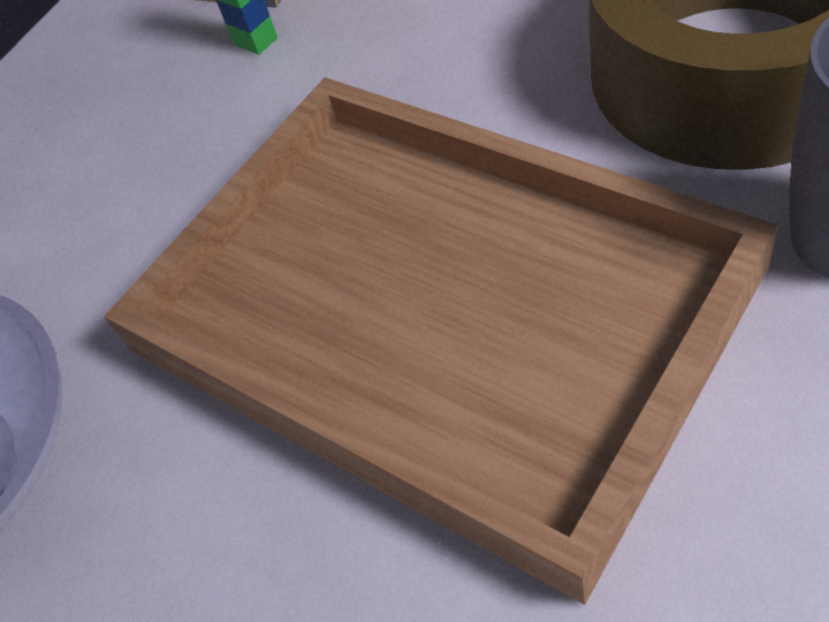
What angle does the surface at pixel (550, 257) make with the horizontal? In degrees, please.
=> 0 deg.
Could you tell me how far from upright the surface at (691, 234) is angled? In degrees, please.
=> 0 deg.
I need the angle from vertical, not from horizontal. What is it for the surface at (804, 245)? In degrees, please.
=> 10 deg.
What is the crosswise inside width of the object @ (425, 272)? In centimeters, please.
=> 11.9 cm.
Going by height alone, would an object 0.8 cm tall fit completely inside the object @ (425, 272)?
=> Yes.
